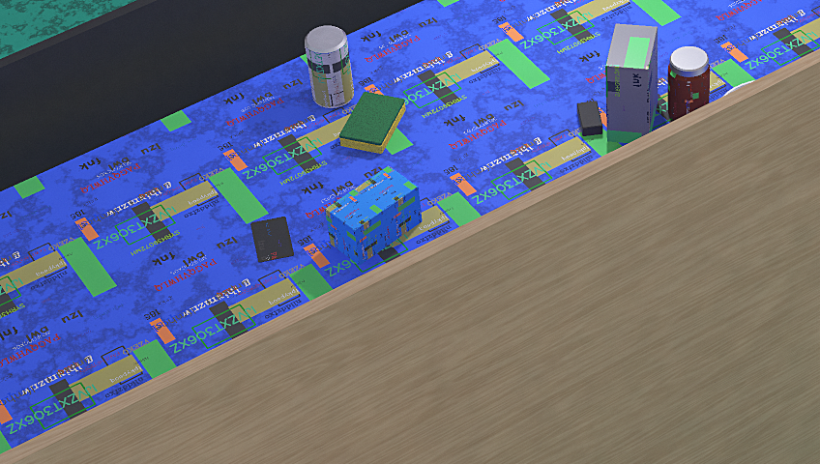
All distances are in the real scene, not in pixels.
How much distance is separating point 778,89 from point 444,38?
0.90 meters

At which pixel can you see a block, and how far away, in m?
(589, 118), 3.273 m

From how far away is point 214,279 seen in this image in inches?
122.85

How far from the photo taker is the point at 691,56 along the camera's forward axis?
10.546 feet

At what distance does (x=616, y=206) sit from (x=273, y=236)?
2.309 ft

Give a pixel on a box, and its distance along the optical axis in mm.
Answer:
[631, 82], 3165 mm

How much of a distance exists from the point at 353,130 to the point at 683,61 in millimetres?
515

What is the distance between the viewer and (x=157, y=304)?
309.4 centimetres

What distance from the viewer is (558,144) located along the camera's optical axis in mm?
3265

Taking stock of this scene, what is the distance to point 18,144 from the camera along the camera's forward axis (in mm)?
3453

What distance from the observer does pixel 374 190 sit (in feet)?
10.23

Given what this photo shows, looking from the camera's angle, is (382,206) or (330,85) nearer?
(382,206)

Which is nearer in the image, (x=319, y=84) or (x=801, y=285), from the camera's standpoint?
(x=801, y=285)

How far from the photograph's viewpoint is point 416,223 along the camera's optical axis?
316.2 cm

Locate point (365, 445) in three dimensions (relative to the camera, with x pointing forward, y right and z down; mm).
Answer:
(2654, -56, 265)

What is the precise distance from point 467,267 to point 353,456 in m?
0.29

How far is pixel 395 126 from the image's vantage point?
10.869ft

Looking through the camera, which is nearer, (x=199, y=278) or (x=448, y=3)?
(x=199, y=278)

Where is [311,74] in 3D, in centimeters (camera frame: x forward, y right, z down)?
(333.1, -15.3, -24.5)
